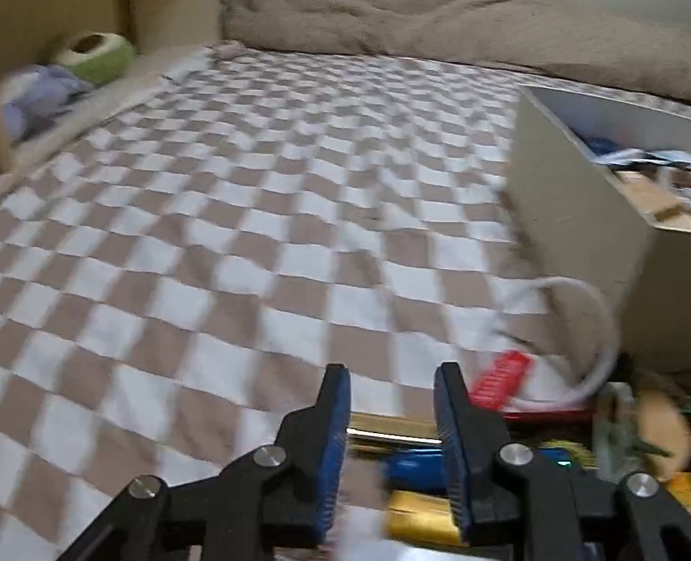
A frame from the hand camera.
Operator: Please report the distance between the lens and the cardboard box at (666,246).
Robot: From where the picture was taken, the cardboard box at (666,246) is about 15.8 centimetres away.
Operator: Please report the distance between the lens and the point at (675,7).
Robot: From where the picture was taken, the point at (675,7) is about 84.1 centimetres away.
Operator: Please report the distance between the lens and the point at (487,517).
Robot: From where the picture was taken, the point at (487,517) is about 6.4 centimetres away.
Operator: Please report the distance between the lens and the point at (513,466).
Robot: From where the picture was taken, the point at (513,466) is about 7.1 centimetres away.
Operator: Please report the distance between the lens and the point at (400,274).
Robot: From where the picture was taken, the point at (400,274) is about 29.6 centimetres away.
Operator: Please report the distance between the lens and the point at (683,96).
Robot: From where the picture was taken, the point at (683,96) is about 75.9 centimetres away.
